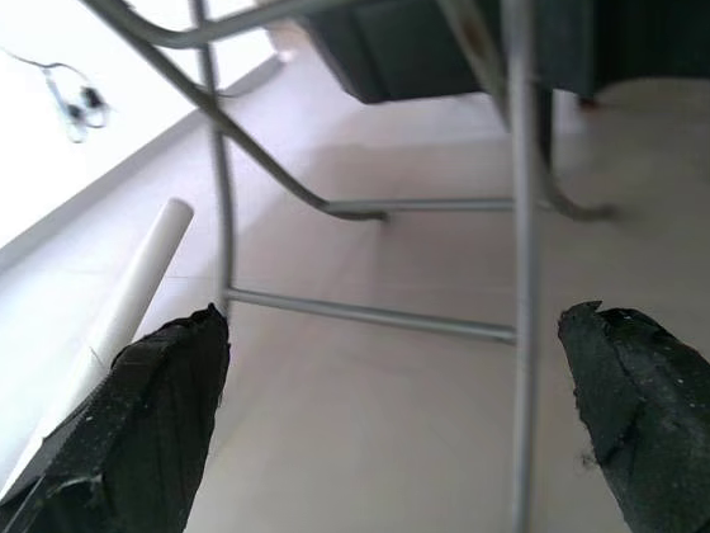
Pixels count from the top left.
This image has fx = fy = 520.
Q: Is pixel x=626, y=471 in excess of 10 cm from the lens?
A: no
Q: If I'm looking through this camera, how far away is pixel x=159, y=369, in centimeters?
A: The range from the camera to pixel x=159, y=369 is 7.4 cm.
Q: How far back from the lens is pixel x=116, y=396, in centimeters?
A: Pixel x=116, y=396 has a depth from the camera of 6.9 cm.
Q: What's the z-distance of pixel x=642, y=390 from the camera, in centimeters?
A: In camera coordinates, pixel x=642, y=390 has a depth of 7.4 cm.
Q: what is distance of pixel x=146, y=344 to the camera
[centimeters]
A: Pixel x=146, y=344 sits 8.0 cm from the camera.
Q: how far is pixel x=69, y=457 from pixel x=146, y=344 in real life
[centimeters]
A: The 3D distance between pixel x=146, y=344 and pixel x=69, y=457 comes to 2.1 cm.
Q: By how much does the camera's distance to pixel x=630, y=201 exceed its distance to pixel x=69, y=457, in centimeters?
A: How much farther pixel x=630, y=201 is than pixel x=69, y=457 from the camera: 78.1 cm.
